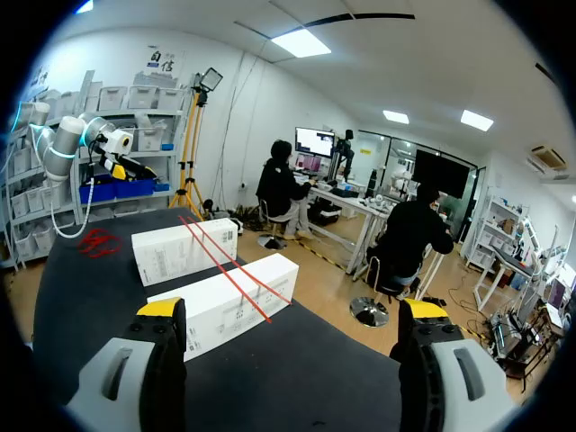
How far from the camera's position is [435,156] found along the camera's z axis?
4.569ft

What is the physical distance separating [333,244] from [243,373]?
244.0 centimetres

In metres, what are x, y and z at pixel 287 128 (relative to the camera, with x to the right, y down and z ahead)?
(-0.103, -1.754, 3.333)

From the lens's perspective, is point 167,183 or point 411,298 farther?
point 167,183

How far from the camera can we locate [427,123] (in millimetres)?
3158

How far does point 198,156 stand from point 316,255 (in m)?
2.022

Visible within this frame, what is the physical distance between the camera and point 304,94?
3.305 m

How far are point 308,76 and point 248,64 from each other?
1228 mm

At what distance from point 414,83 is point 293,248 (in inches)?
119.19

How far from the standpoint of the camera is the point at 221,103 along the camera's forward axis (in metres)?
2.171

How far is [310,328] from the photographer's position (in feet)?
1.136

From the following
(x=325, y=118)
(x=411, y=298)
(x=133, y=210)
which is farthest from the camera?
(x=325, y=118)

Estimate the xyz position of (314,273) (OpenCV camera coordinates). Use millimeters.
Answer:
(221, 542, 1880)

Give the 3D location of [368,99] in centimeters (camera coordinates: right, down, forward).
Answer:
(163.4, -260.7, 326.3)

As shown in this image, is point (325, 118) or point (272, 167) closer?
point (272, 167)

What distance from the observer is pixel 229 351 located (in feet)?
0.845

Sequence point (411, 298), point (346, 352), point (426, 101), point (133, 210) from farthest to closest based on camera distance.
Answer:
point (426, 101) → point (133, 210) → point (411, 298) → point (346, 352)

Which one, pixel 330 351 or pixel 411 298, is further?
pixel 411 298

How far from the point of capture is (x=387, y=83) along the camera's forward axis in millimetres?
2219

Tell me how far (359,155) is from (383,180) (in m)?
1.121

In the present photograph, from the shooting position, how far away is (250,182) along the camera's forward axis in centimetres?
314.8

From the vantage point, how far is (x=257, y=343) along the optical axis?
29.0cm

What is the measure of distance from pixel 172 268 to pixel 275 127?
10.707ft
